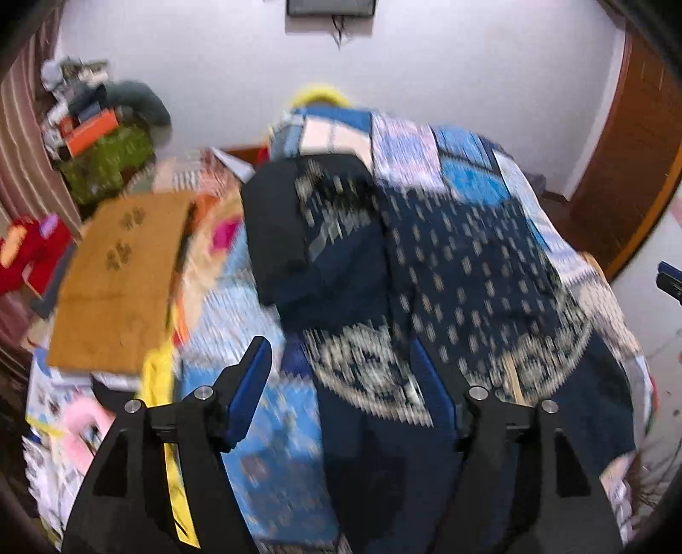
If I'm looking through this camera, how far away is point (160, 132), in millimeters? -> 1071 mm
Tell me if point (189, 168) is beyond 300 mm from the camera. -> Yes
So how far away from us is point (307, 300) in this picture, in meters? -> 0.26 m
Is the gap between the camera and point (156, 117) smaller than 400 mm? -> No
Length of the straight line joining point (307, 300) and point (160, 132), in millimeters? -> 1542 mm
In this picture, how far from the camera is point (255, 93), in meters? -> 1.04 m
